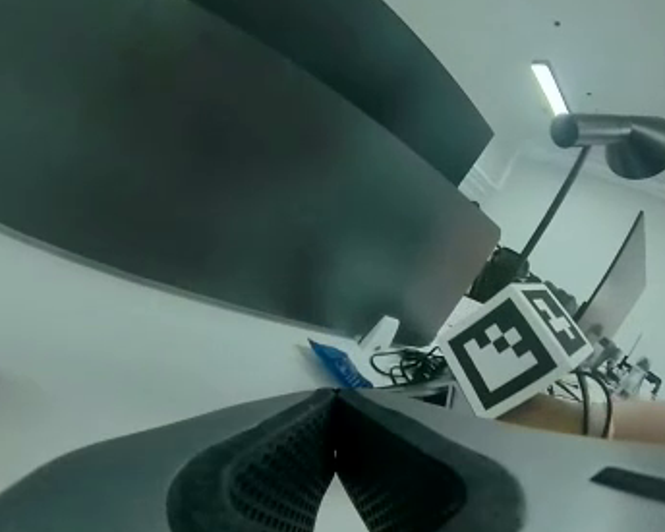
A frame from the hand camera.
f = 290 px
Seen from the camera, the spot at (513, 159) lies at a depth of 395.1 centimeters.
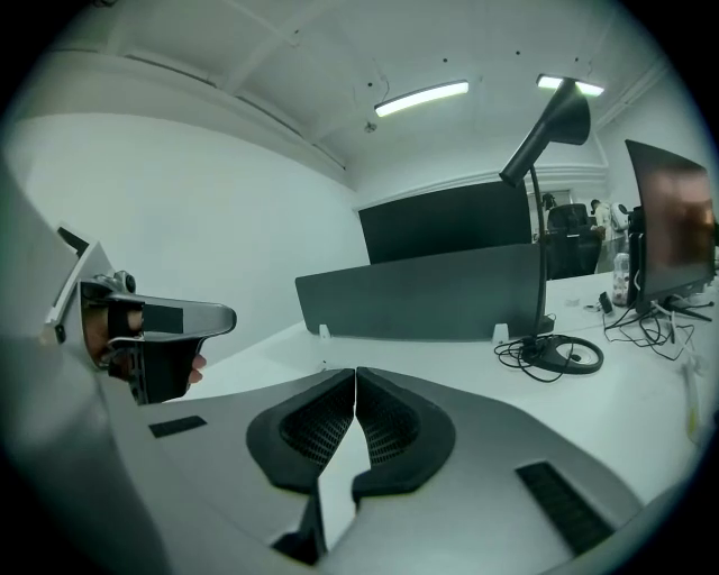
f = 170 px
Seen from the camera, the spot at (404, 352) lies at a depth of 45.0 centimeters.
